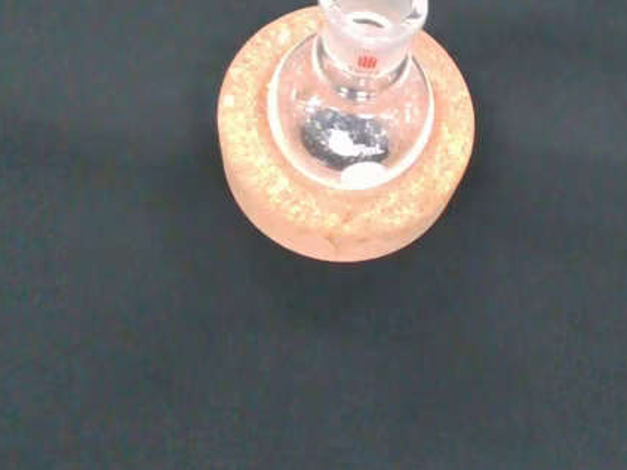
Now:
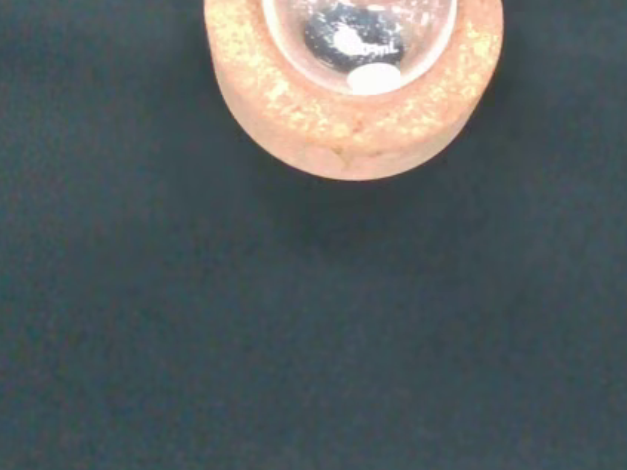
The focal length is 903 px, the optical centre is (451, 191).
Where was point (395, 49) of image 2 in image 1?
[380, 150]
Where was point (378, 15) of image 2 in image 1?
[366, 122]
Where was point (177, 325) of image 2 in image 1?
[184, 391]
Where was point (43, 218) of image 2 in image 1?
[69, 296]
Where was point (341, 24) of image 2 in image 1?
[334, 130]
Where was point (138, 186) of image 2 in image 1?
[153, 267]
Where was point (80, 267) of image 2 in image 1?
[101, 340]
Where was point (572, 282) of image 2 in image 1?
[535, 352]
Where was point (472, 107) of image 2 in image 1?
[446, 199]
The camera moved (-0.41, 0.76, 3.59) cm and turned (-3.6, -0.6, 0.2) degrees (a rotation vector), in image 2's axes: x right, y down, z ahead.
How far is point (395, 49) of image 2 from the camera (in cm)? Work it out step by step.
Match in image 1: (380, 150)
Lens distortion: small
Corrected for the turn = (380, 150) rotated by (3.6, 0.6, -0.2) degrees = (389, 93)
Disparity in y = 93 - 49 = 44 px
Pixels from centre = 93 - 191 = -98 px
Depth = (focal length * move down - pixels from centre * move ahead) / disparity = (903 * 0.76 - (-98) * 3.59) / 44 = (686.28 - (-351.82)) / 44 = 1038.1 / 44 = 23.6 cm
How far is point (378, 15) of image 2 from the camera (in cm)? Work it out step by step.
Match in image 1: (366, 122)
Lens distortion: small
Corrected for the turn = (366, 122) rotated by (3.6, 0.6, -0.2) degrees = (375, 65)
Disparity in y = 65 - 15 = 50 px
Pixels from centre = 65 - 191 = -126 px
Depth = (focal length * move down - pixels from centre * move ahead) / disparity = (903 * 0.76 - (-126) * 3.59) / 50 = (686.28 - (-452.34)) / 50 = 1138.62 / 50 = 22.8 cm
